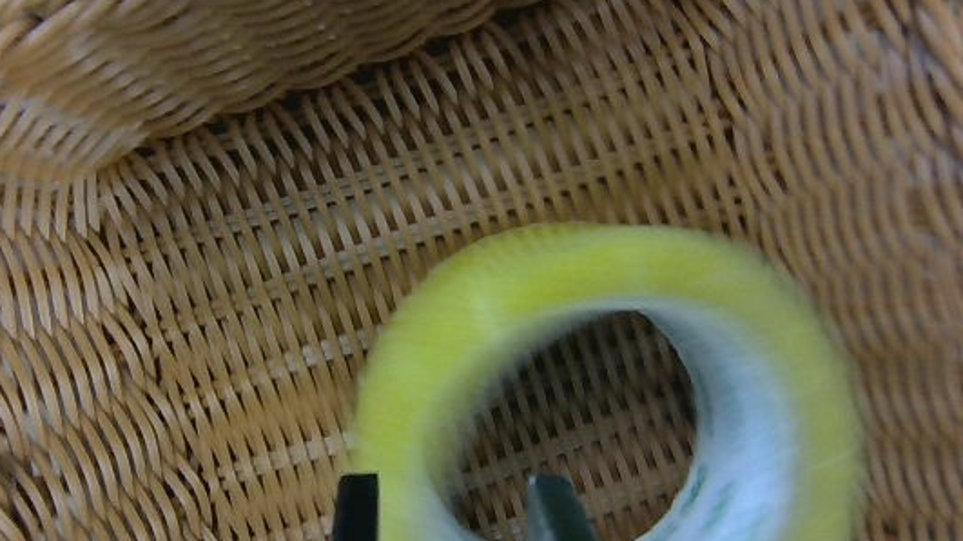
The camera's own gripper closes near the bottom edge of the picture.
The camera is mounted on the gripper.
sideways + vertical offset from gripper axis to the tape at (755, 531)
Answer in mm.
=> Right 78 mm / down 23 mm.
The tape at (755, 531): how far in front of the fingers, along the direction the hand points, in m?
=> Around 0.046 m.
